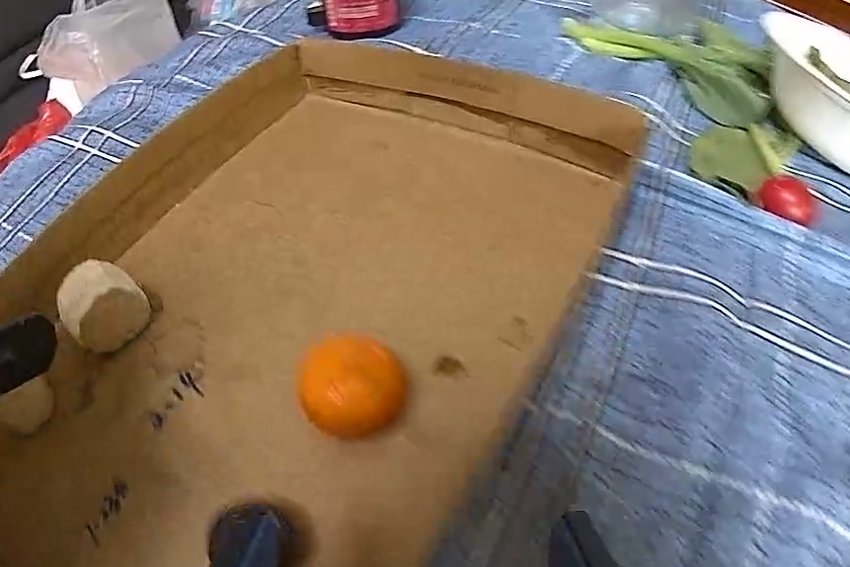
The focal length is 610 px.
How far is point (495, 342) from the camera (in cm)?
22.0
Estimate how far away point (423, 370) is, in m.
0.214
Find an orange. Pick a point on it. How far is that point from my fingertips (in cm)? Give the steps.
Where the fingertips would meet: at (414, 530), depth ≈ 12.9 cm
Orange: at (349, 374), depth ≈ 18.3 cm
Forward = object depth - fingertip depth = 18.3 - 12.9 = 5.4 cm
Right of the fingertips ≈ -1.9 cm
Down from the fingertips ≈ -3.3 cm
Straight-line distance = √(forward² + right² + down²) = √(5.4² + (-1.9)² + (-3.3)²) = 6.6 cm
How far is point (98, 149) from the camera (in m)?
0.320
